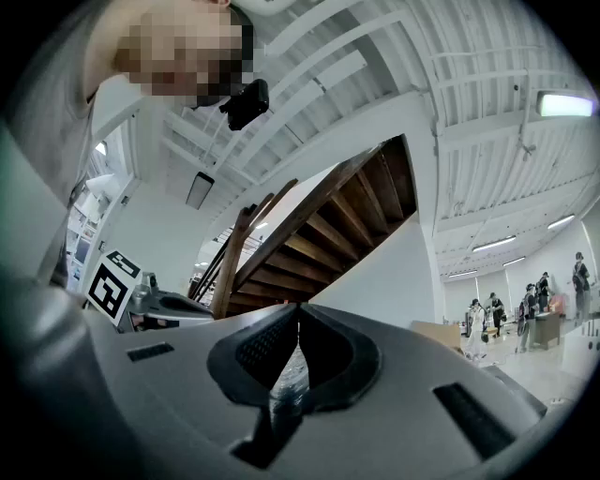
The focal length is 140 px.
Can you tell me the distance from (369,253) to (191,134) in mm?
2348

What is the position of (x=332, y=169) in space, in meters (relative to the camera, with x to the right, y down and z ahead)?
(0.263, -0.559, 1.095)

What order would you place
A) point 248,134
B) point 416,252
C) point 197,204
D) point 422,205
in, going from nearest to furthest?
point 248,134 < point 422,205 < point 416,252 < point 197,204

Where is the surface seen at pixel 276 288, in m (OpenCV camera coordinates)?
(-0.330, 0.698, 1.833)

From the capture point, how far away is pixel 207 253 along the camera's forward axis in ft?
12.804

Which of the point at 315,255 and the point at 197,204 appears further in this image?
the point at 197,204

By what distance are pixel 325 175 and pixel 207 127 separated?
107.9cm

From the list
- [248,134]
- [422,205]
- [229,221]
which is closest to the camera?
[248,134]

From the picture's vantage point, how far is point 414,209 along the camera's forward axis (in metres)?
1.543

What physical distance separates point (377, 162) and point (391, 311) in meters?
1.616

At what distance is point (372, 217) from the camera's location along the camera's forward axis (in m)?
1.440

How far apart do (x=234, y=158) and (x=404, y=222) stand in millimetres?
2083

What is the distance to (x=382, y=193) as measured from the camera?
4.238ft

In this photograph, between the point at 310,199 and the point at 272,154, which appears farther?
the point at 272,154

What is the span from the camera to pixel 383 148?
0.980 meters

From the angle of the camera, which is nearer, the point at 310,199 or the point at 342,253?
the point at 310,199

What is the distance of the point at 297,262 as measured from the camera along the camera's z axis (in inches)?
62.84

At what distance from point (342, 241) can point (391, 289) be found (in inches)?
34.27

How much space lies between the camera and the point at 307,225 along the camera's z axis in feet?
3.857

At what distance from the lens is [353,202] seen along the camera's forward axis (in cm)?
128.7

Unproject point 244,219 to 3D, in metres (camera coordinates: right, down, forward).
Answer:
(-0.718, -0.214, 1.728)

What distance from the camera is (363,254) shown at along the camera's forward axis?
6.040 ft

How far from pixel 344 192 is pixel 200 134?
1.328 metres
